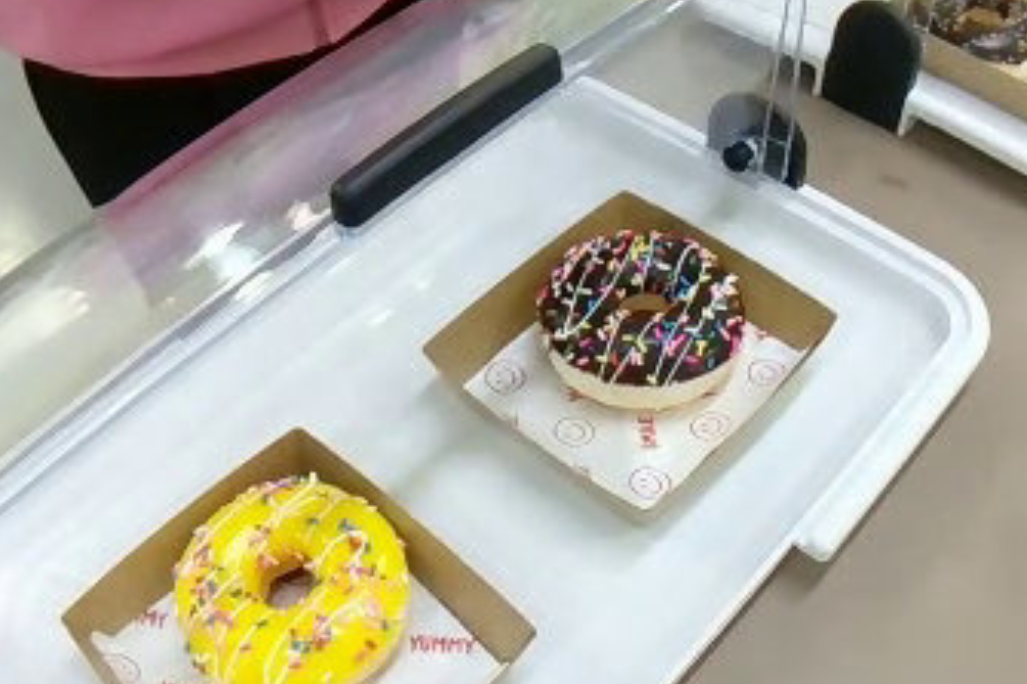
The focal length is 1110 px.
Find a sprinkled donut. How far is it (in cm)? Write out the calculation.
Position in the image: (642, 305)
Edge pixels: (541, 320), (743, 320)
Span in the image = 743 - 541 = 202 px
True span ~ 9.0 cm
Distance = focal length * true span / span in the image = 1110 * 9.0 / 202 = 49.5 cm
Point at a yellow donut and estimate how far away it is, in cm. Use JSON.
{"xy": [301, 651], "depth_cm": 40.2}
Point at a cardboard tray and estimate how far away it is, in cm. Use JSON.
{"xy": [780, 305], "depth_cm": 51.5}
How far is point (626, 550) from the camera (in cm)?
46.0
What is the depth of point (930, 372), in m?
0.488
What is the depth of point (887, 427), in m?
0.469
